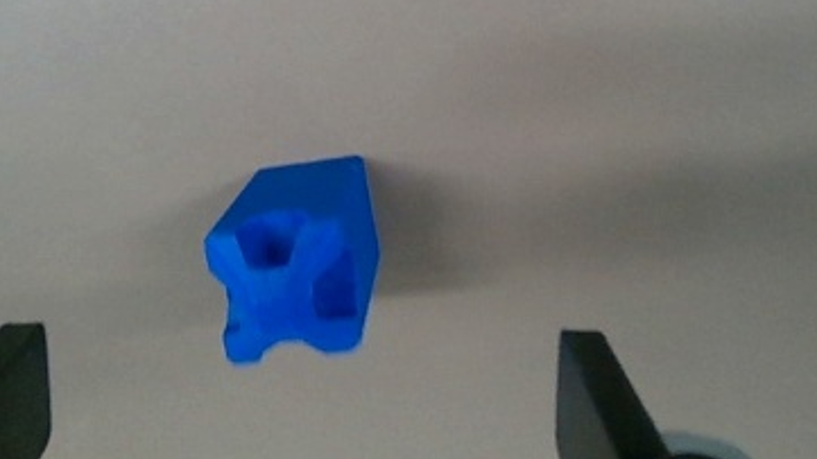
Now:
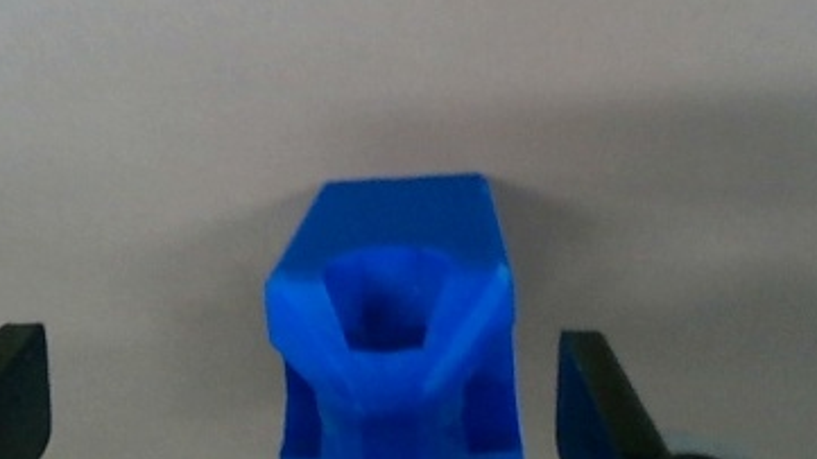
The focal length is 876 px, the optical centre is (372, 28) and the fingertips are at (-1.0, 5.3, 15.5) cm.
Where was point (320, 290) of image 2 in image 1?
[232, 238]
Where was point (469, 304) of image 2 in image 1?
[318, 240]
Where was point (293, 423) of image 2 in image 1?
[226, 315]
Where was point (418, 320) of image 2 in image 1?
[294, 251]
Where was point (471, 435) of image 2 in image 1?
[323, 309]
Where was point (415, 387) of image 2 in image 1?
[287, 287]
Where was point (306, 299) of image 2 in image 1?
[226, 245]
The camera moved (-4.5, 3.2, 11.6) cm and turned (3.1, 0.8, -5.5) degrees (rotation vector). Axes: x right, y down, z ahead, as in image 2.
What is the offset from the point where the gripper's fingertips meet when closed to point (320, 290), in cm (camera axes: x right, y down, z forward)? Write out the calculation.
Same point in image 1: (232, 238)
Lens distortion: small
With the camera's turn undone = (232, 238) rotated by (-3.1, -0.8, 5.5) degrees = (195, 274)
Shift in x = 195 - 320 = -125 px
Pixels from centre = 195 - 372 = -177 px
Depth = (focal length × move right - pixels from centre × move ahead) / shift = (876 × (-4.5) - (-177) × 11.6) / (-125) = (-3942 - (-2053.2)) / (-125) = -1888.8 / (-125) = 15.1 cm
Right of the camera = (x - centre x) × depth / focal length = (320 - 372) × 15.1 / 876 = -0.9 cm
Down from the camera = (y - centre y) × depth / focal length = (290 - 28) × 15.1 / 876 = 4.5 cm
Offset = (right, down, depth) - fingertips = (-0.9, 4.5, 15.1) - (-1.0, 5.3, 15.5) = (0.1, -0.8, -0.4) cm
If I closed now, would that point be between the fingertips? yes
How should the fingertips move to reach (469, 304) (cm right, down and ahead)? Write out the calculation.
Same point in image 1: (318, 240)
Lens distortion: small
With the camera's turn undone = (318, 240) rotated by (-3.1, -0.8, 5.5) degrees = (282, 284)
Shift in x = 282 - 469 = -187 px
Pixels from centre = 282 - 372 = -90 px
Depth = (focal length × move right - pixels from centre × move ahead) / shift = (876 × (-4.5) - (-90) × 11.6) / (-187) = (-3942 - (-1044)) / (-187) = -2898 / (-187) = 15.5 cm
Right of the camera = (x - centre x) × depth / focal length = (469 - 372) × 15.5 / 876 = 1.7 cm
Down from the camera = (y - centre y) × depth / focal length = (304 - 28) × 15.5 / 876 = 4.9 cm
Offset = (right, down, depth) - fingertips = (1.7, 4.9, 15.5) - (-1.0, 5.3, 15.5) = (2.7, -0.4, 0.0) cm
If I closed now, would that point be between the fingertips? maybe
